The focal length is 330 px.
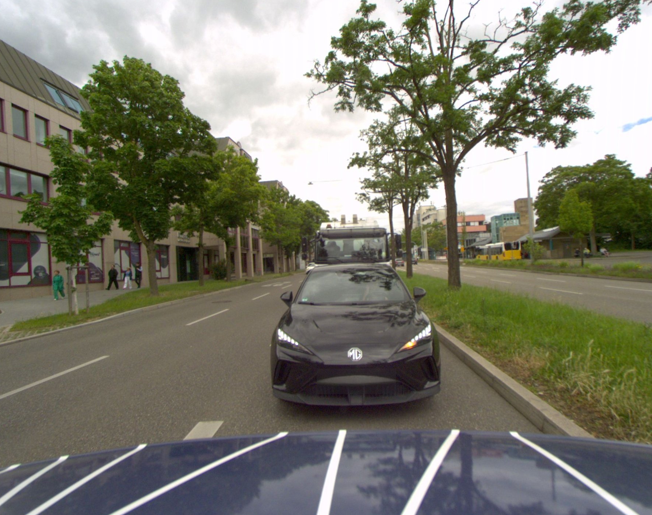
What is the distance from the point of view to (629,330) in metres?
5.69

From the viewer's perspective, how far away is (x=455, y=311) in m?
7.73

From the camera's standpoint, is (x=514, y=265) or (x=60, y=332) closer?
(x=60, y=332)

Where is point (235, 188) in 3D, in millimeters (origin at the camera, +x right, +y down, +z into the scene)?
(-5963, -4587, 22825)

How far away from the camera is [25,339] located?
882cm

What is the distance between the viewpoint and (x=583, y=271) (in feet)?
69.3

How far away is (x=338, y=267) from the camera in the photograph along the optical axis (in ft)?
30.3

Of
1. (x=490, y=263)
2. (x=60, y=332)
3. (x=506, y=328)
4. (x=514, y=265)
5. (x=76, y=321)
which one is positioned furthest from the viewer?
(x=490, y=263)

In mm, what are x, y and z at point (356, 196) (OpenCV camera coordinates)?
(2044, -3936, 21556)

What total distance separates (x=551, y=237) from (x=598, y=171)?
433 inches

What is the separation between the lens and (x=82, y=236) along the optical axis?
1182cm

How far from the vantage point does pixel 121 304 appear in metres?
14.7

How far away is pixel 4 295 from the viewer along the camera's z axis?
17.6 meters

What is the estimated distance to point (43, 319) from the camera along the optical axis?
11.7 meters

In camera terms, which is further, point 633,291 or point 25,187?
point 25,187

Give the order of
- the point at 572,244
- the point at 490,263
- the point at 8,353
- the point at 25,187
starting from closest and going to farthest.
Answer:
the point at 8,353, the point at 25,187, the point at 490,263, the point at 572,244

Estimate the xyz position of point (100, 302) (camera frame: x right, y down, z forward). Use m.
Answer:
(-10.83, 2.20, 16.74)

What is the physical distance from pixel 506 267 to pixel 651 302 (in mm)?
24015

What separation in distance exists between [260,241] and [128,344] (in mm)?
38253

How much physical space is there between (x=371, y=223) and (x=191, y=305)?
866 cm

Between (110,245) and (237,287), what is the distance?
961 centimetres

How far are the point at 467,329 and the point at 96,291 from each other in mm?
24520

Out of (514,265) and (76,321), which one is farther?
(514,265)
